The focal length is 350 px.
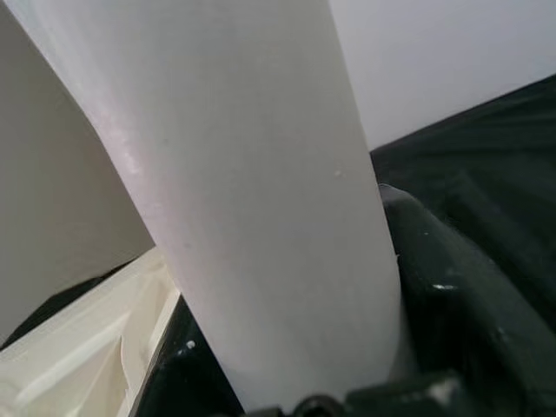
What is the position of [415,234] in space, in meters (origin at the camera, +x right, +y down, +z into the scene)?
(0.024, 0.006, 0.062)

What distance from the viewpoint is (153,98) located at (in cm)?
5.9

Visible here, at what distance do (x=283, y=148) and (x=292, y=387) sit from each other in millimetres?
40

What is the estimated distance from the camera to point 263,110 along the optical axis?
61mm

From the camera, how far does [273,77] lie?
6.1 cm

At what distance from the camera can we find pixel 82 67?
6.0cm

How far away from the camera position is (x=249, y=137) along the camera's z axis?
60mm

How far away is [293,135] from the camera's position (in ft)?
0.206

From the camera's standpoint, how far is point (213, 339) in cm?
5.9

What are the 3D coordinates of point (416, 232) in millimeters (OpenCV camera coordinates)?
(24, 5, 62)

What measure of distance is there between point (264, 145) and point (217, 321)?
0.030m

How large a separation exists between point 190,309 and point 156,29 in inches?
1.82

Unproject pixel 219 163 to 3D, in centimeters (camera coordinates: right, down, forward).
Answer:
(-1.0, -0.7, 6.0)

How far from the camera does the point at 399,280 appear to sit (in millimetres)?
60

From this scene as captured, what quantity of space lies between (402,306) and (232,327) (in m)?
0.029

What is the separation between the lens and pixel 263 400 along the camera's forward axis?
6.0cm

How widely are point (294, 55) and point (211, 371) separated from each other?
57mm

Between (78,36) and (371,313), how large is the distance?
0.066 m
